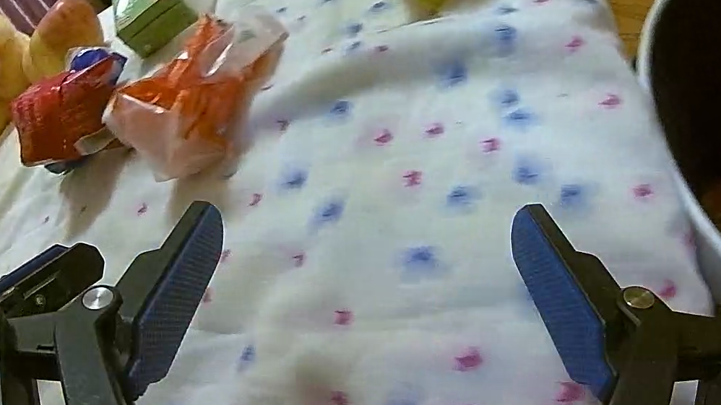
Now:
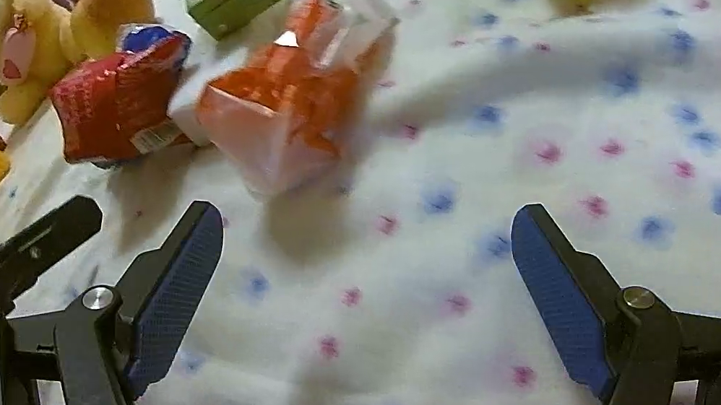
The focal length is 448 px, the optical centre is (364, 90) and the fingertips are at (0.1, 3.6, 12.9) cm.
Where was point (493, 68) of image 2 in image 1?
[339, 69]
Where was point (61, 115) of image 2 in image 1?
[18, 125]
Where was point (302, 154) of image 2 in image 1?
[197, 146]
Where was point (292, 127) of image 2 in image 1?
[184, 124]
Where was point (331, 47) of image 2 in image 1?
[218, 59]
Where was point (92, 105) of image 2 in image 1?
[41, 115]
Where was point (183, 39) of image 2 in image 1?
[117, 59]
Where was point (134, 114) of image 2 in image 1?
[76, 123]
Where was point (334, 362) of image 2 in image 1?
[207, 308]
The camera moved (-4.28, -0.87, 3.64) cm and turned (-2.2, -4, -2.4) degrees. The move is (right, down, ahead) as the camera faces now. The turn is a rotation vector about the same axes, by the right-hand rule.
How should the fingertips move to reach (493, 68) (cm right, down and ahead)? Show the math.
Match in image 1: (339, 69)
Lens distortion: small
With the camera's turn undone = (339, 69) rotated by (2.2, 4, 2.4) degrees = (372, 51)
Shift in x = 372 - 493 = -121 px
Pixels from centre = 372 - 364 = 8 px
Depth = (focal length * move right - pixels from centre * move ahead) / shift = (448 * (-4.28) - 8 * 3.64) / (-121) = (-1917.44 - 29.12) / (-121) = -1946.56 / (-121) = 16.1 cm
Right of the camera: about 4.8 cm
Down from the camera: about -0.8 cm
Offset = (right, down, depth) - fingertips = (4.8, -0.8, 16.1) - (0.1, 3.6, 12.9) = (4.7, -4.4, 3.2) cm
Between the fingers? no
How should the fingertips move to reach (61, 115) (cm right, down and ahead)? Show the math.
Match in image 1: (18, 125)
Lens distortion: too large to triangulate
Depth by eye: about 19.8 cm
Right of the camera: about -16.1 cm
Down from the camera: about 1.3 cm
Offset = (right, down, depth) - fingertips = (-16.1, 1.3, 19.8) - (0.1, 3.6, 12.9) = (-16.2, -2.3, 6.9) cm
Between the fingers? no
